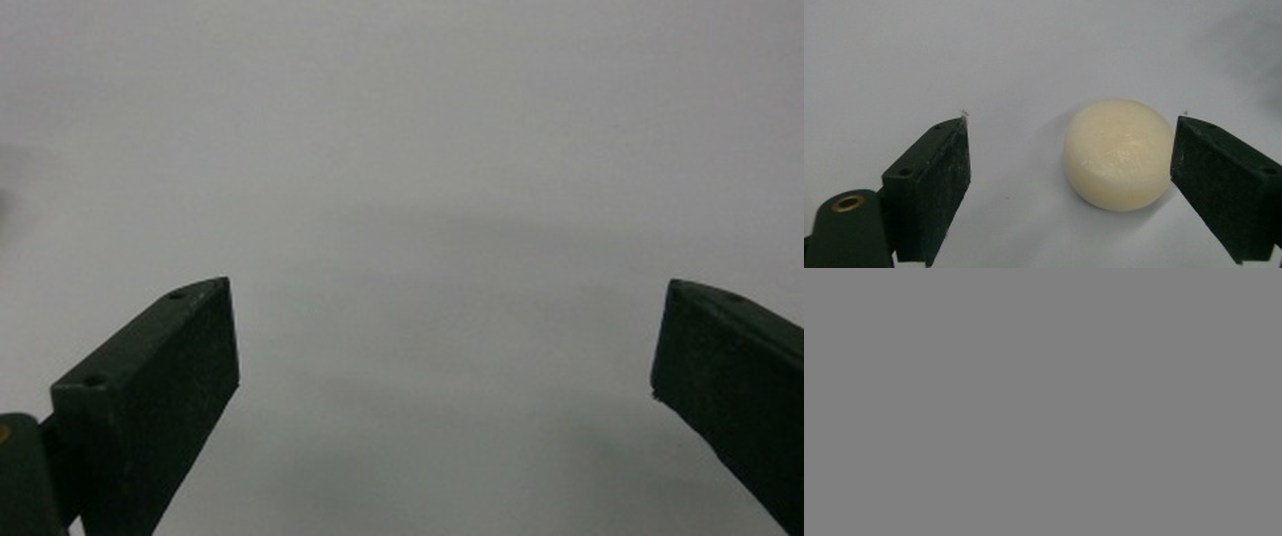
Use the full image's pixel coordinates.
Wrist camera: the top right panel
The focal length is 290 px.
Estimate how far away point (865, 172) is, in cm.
18.7
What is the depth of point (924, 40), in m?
0.26
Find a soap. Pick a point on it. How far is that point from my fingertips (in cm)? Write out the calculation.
Where the fingertips would meet: pixel (1065, 138), depth: about 11.4 cm
Soap: pixel (1119, 152), depth: about 15.8 cm
Ahead = object depth - fingertip depth = 15.8 - 11.4 = 4.4 cm
Right of the fingertips: about 3.3 cm
Down from the fingertips: about 1.1 cm
Distance = sqrt(ahead^2 + right^2 + down^2) = sqrt(4.4^2 + 3.3^2 + 1.1^2) = 5.6 cm
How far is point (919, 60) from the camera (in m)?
0.25
